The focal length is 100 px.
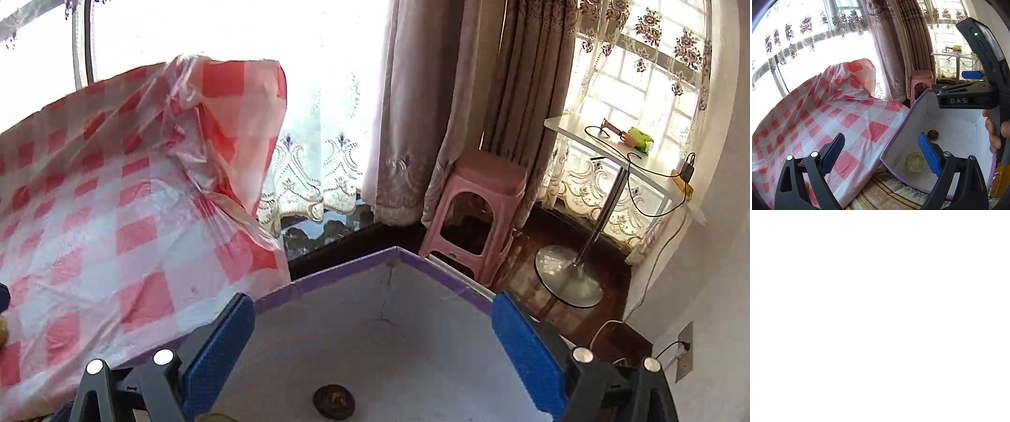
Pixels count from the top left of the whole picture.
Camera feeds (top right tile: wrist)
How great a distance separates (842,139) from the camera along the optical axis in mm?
101

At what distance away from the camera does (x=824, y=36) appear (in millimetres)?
580

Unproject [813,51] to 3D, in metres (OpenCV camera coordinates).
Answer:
(-0.516, -0.421, 0.529)

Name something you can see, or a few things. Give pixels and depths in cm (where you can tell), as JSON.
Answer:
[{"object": "patterned rug", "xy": [889, 193]}, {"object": "red-checked plastic cloth", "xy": [832, 116], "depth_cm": 36.5}]

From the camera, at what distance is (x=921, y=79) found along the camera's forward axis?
1.040 metres

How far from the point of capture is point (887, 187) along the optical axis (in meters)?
0.148

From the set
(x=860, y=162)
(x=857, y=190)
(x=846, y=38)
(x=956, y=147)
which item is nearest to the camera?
(x=857, y=190)

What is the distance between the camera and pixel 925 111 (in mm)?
381

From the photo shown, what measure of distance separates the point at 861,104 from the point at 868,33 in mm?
951

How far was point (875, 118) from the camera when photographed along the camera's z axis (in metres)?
0.292

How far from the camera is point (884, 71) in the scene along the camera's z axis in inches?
42.51

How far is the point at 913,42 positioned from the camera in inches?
46.66

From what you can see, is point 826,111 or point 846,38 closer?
point 826,111

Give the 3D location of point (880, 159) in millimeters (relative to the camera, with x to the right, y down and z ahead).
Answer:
(-3, 101, 174)

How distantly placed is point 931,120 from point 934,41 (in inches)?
58.00

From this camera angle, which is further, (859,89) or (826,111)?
(826,111)

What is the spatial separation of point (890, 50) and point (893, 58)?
97 mm

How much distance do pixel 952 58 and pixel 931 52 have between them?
1.576ft
